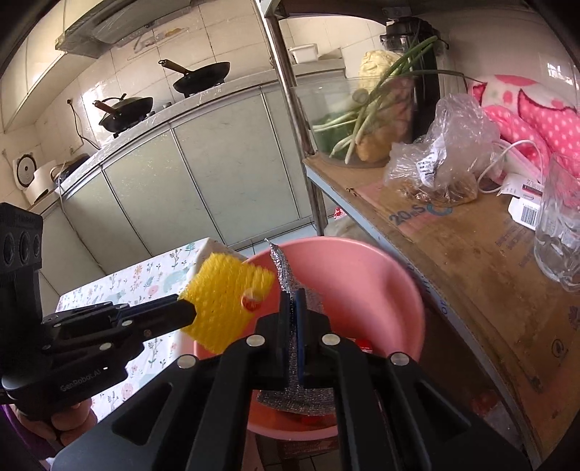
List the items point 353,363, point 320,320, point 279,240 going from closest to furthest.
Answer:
point 353,363
point 320,320
point 279,240

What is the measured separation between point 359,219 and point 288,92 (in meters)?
0.312

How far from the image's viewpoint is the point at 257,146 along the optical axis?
0.870 m

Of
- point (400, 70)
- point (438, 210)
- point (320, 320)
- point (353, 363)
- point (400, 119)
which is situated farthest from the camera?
point (400, 119)

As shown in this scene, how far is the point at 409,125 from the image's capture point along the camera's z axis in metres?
0.297

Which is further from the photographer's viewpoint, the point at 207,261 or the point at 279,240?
the point at 279,240

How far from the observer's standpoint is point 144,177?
79.6 centimetres

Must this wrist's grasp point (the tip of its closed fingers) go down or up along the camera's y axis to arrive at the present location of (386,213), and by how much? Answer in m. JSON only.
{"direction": "up", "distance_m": 0.065}

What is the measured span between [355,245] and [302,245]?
0.066 meters

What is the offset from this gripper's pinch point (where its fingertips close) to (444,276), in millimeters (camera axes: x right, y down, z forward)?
(125, -6, 21)

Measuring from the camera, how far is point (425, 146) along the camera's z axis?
0.180m

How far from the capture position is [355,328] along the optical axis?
0.324m

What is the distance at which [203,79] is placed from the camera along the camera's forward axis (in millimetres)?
796

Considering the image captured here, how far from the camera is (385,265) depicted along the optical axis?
0.724ft

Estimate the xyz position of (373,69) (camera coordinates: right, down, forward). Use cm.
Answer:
(12.8, -26.4, 25.5)

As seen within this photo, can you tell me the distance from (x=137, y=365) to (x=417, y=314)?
30.9cm

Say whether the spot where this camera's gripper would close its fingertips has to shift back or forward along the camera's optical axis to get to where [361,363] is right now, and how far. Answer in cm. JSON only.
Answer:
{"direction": "back", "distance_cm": 6.4}

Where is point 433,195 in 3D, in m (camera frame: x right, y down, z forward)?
(0.157, -0.048, 0.206)

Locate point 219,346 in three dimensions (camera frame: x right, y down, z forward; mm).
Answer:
(-50, 76, 140)

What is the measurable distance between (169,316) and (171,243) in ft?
3.345

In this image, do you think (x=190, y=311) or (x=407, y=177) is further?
(x=407, y=177)

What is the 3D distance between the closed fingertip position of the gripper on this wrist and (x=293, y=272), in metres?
0.164

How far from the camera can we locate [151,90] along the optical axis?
97.6 cm

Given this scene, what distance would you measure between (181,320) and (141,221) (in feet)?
3.295

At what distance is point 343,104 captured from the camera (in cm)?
29.0

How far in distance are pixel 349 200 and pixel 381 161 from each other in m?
0.103

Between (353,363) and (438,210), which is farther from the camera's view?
(438,210)
